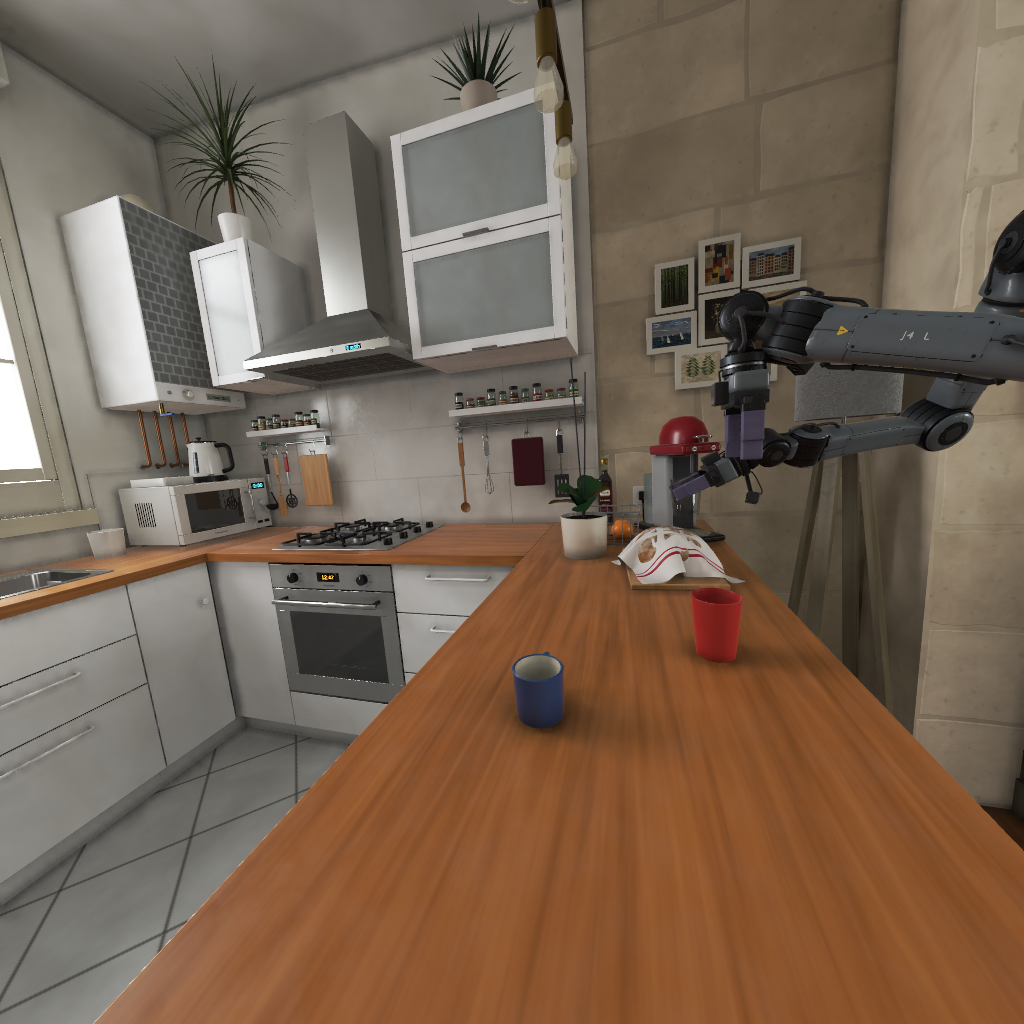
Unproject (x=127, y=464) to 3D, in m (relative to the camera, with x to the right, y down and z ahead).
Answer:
(-1.980, -0.245, 2.046)

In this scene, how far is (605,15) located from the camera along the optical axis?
153.7 centimetres

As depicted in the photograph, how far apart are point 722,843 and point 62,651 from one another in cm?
195.0

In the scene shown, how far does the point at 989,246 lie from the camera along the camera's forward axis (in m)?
1.092

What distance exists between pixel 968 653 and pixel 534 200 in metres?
2.067

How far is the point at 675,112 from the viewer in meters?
1.525

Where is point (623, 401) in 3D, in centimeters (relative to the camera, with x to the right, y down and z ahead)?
(49.0, -48.6, 174.7)

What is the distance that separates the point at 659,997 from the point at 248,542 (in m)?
2.191

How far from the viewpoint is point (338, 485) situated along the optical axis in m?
2.220

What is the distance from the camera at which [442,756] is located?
47.1cm

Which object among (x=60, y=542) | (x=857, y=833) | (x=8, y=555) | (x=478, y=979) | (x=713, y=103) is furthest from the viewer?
(x=60, y=542)

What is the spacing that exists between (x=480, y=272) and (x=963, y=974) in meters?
1.768

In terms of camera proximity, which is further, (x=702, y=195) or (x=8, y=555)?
(x=8, y=555)

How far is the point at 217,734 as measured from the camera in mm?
1854

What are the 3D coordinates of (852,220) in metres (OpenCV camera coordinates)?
(1.227, -1.051, 1.432)

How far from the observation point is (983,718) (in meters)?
1.275

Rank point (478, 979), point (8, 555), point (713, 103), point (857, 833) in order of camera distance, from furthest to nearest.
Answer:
point (8, 555) → point (713, 103) → point (857, 833) → point (478, 979)

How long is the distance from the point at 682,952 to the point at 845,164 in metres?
2.192

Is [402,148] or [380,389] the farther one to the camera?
[380,389]

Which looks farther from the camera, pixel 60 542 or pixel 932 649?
pixel 60 542

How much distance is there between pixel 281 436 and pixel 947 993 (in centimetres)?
267.8

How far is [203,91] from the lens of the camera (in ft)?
6.283

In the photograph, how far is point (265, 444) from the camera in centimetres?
231.1
